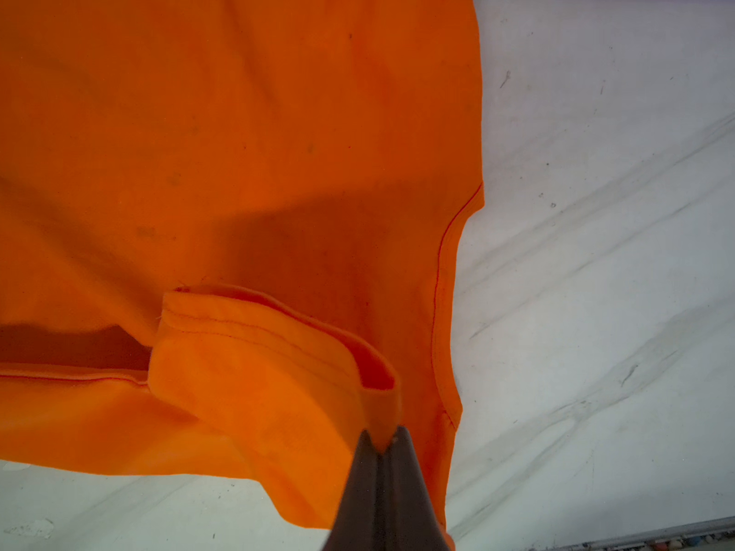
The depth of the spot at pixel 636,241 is 229 mm.
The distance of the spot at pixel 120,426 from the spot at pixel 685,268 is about 418 mm.
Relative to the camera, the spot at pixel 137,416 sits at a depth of 201 mm.
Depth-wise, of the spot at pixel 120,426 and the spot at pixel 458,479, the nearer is the spot at pixel 120,426.
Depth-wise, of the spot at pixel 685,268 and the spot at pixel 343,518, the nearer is the spot at pixel 343,518.
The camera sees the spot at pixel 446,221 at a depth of 214 mm.
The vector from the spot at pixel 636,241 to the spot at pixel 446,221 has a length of 154 mm.
